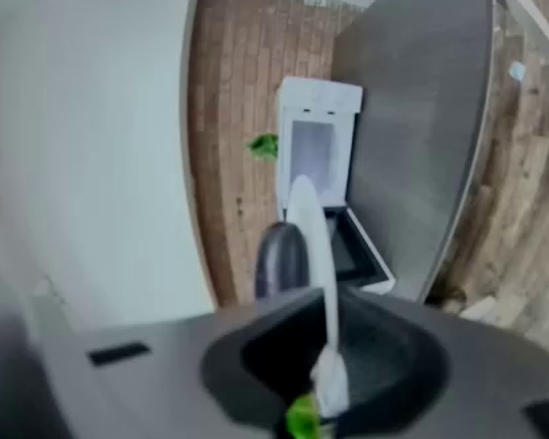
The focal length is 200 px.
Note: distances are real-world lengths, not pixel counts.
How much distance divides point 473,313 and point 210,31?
5.838 ft

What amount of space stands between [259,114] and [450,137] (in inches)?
32.60

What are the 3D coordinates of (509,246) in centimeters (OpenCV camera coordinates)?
(103.6, 17.8, 53.2)

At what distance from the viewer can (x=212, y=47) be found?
0.73 meters

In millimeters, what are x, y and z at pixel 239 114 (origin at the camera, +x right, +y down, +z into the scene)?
(-183, -479, 879)

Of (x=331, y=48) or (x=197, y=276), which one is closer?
(x=331, y=48)

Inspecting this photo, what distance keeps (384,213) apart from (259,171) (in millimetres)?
696

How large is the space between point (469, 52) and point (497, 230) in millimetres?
937

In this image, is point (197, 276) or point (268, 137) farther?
point (197, 276)

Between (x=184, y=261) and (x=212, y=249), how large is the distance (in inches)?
7.11

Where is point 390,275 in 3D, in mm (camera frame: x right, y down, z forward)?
(279, 148, 443)

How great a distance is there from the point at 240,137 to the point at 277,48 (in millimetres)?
448

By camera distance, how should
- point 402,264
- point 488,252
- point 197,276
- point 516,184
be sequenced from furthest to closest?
point 197,276 → point 488,252 → point 516,184 → point 402,264

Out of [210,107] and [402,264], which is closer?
[402,264]

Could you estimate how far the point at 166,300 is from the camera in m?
1.24

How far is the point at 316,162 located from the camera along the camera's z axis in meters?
0.87

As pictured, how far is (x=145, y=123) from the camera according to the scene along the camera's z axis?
0.76 m

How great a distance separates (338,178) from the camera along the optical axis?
663mm

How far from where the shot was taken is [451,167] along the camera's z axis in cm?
23.7

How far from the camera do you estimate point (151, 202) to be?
93.1 centimetres

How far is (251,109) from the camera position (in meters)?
0.87

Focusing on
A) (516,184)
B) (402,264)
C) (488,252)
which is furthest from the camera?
(488,252)

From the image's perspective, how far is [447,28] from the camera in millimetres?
165
